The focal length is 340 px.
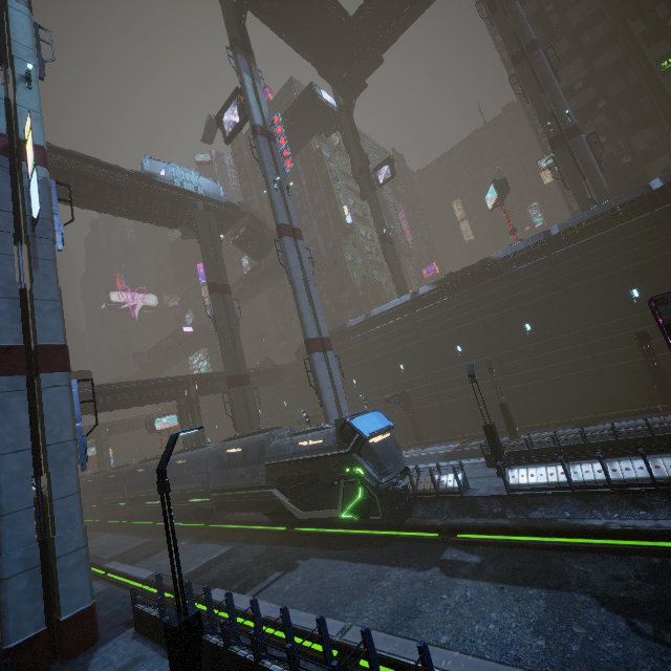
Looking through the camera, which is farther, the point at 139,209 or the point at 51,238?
the point at 139,209

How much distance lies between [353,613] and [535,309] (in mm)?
23830

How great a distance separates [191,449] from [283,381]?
1869cm

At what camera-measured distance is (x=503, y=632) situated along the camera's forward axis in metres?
8.36

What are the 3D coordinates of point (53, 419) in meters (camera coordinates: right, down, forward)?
(-9.96, 2.99, 11.87)

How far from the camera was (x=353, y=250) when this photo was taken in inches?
2160

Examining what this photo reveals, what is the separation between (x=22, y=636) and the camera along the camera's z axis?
9.78m

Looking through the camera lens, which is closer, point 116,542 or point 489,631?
point 489,631

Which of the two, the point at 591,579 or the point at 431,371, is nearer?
the point at 591,579

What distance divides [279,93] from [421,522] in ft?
234

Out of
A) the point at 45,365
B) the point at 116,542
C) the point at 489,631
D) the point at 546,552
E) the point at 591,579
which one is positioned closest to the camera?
the point at 489,631

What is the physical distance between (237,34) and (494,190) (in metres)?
28.9

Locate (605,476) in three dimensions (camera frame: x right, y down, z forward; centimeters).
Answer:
(957, 500, 1189)

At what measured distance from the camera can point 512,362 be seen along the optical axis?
27000 millimetres

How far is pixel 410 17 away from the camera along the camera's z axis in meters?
34.6

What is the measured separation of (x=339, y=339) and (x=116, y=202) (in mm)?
25407

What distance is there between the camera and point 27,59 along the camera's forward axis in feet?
50.2

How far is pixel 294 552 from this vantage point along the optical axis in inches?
664

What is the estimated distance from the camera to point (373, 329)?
3531cm

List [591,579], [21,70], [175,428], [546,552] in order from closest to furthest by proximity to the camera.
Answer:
[591,579], [546,552], [21,70], [175,428]

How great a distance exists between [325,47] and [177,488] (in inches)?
1760

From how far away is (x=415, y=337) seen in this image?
32250 millimetres

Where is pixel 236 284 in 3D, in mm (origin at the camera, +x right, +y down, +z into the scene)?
(-15329, -7867, 51906)
